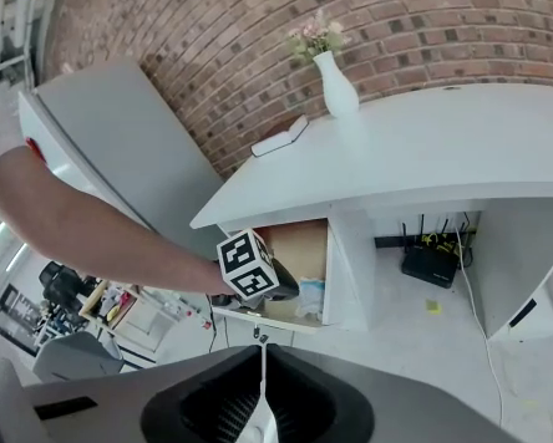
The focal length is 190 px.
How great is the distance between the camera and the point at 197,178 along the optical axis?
37.98 inches

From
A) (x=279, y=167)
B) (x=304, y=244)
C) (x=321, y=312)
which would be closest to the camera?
(x=321, y=312)

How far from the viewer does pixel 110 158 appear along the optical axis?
1.946ft

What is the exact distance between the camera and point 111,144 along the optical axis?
0.60m

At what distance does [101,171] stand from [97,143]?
0.12 meters

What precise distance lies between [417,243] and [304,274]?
2.637ft

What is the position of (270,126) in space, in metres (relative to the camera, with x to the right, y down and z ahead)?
(-0.022, -0.462, 0.883)

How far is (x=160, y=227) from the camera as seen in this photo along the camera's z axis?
74.4 cm

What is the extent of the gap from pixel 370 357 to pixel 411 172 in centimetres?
79.7

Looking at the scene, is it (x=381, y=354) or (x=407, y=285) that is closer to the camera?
(x=381, y=354)

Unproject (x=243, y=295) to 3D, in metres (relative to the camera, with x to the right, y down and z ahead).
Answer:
(-0.052, 0.117, 0.280)

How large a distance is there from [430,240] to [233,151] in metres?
1.19

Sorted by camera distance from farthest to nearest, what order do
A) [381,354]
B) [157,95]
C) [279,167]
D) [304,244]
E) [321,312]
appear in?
[157,95] → [381,354] → [304,244] → [279,167] → [321,312]

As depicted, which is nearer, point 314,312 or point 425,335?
point 314,312

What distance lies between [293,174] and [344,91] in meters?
0.38

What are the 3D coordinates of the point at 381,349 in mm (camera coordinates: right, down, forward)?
(475, 540, 658)

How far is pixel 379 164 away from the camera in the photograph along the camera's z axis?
1.002 ft

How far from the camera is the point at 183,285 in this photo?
0.826 feet

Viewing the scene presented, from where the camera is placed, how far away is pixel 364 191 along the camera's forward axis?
272 mm

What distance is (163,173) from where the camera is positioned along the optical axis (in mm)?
798

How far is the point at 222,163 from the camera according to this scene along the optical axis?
112.6 centimetres

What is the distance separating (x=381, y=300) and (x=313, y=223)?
0.61 metres

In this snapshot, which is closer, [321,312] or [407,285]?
[321,312]
